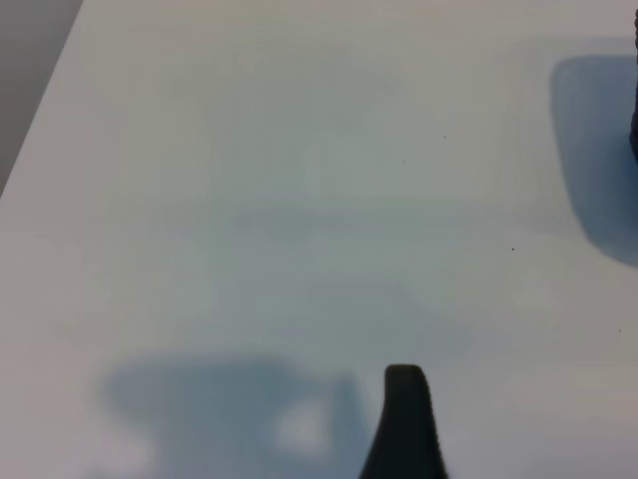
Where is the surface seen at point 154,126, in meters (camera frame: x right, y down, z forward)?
(-0.135, -0.079, 0.408)

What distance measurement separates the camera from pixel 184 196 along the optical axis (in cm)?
37.2

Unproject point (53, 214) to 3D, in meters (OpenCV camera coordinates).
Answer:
(-0.191, -0.009, 0.364)

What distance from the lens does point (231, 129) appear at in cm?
40.6

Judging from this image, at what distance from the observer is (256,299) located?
12.87 inches

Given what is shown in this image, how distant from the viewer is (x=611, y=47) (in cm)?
45.4

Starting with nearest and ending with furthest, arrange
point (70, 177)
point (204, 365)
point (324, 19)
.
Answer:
point (204, 365), point (70, 177), point (324, 19)

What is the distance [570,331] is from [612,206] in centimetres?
10.7

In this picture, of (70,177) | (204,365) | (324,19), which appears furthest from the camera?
(324,19)

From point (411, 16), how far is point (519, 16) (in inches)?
3.93

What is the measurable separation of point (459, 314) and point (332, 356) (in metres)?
0.083

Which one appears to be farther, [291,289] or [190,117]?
[190,117]

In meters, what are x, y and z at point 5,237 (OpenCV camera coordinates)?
(-0.218, 0.007, 0.354)

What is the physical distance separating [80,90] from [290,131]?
0.598 feet

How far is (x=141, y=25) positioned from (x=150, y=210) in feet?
0.685

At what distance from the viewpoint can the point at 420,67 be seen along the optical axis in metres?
0.442

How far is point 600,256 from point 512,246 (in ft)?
0.184

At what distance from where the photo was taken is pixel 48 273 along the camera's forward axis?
0.339 metres

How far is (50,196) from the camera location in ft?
1.223

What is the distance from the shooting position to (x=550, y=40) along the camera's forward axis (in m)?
0.460

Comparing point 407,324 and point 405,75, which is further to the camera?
point 405,75

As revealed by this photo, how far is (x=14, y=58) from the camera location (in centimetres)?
59.6

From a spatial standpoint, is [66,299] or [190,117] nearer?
[66,299]
